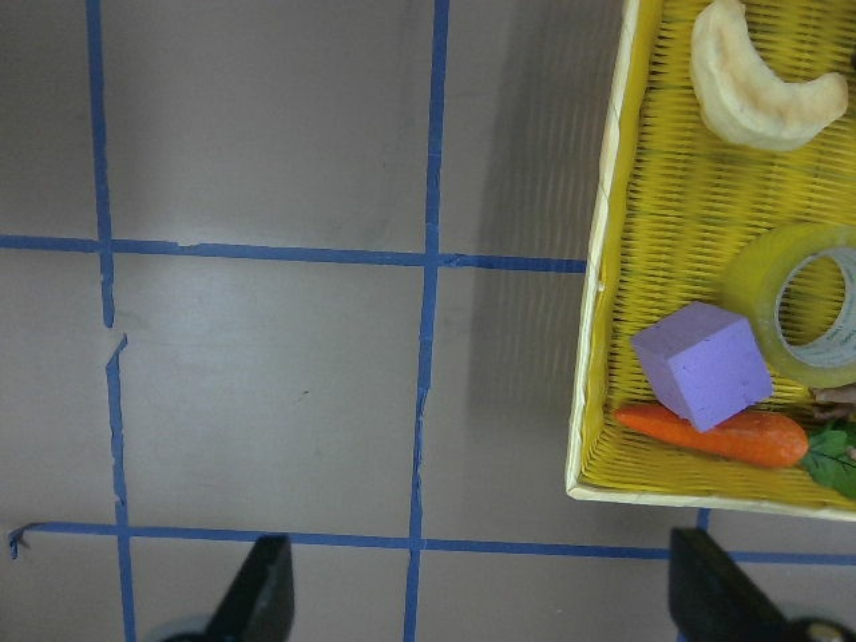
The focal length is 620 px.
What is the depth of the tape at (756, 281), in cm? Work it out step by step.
Real size ~ 10.6 cm
Opposite edges: (788, 226), (788, 376)
Size in pixels = 376 - 226 = 150 px
Depth = focal length * real size / size in pixels = 620 * 10.6 / 150 = 43.8 cm
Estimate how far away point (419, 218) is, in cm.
46.8
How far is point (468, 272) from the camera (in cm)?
47.7
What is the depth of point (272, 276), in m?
0.478
